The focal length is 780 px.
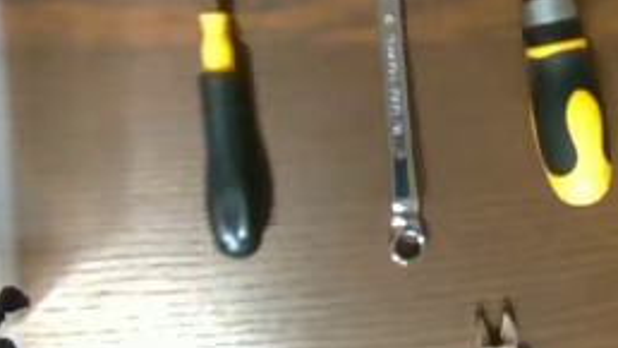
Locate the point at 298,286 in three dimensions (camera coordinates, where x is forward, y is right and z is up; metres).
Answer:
(0.344, -0.004, -0.048)

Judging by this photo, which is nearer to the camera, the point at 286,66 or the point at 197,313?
the point at 286,66

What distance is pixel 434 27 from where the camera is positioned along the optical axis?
0.319 meters

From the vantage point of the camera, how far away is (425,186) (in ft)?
1.091

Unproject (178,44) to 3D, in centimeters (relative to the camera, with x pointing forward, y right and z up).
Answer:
(32.6, -5.3, 5.4)

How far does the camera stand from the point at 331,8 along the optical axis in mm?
320

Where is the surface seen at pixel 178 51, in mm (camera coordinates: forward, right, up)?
(326, -53, 51)

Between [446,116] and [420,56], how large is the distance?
0.091 feet

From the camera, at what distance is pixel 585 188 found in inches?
11.84

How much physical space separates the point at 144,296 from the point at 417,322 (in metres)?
0.118

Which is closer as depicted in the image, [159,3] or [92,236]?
[159,3]

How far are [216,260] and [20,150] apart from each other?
93mm

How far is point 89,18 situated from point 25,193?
78 millimetres

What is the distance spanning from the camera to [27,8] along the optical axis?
32.6 cm

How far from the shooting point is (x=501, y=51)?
1.049ft

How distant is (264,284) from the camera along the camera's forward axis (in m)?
0.345

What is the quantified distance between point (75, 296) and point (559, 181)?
20.9 centimetres

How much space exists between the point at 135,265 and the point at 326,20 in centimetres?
13.2

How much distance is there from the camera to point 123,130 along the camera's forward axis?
13.15 inches

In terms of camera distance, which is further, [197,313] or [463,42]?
[197,313]

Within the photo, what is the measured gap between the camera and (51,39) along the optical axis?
1.076ft
